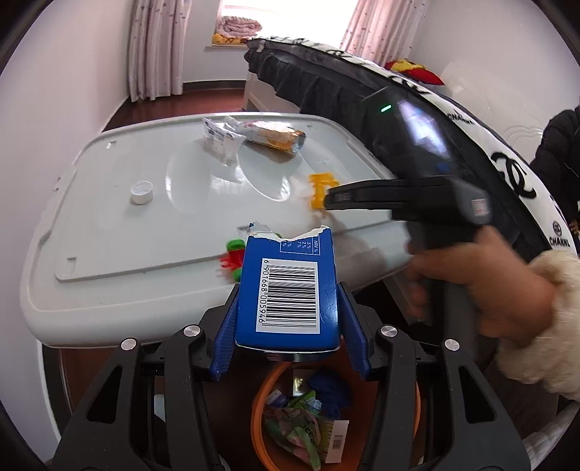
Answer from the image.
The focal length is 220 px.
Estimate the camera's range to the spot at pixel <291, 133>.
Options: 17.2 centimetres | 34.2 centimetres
34.2 centimetres
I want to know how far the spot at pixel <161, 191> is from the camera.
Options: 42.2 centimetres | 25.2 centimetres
25.2 centimetres
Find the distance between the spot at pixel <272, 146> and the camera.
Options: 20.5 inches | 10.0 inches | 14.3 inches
14.3 inches
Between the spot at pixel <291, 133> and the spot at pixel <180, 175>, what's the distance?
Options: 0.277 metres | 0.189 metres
0.189 metres
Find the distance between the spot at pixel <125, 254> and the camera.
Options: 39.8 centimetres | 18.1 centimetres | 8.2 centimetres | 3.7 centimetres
18.1 centimetres
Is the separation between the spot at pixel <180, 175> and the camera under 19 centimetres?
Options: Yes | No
No
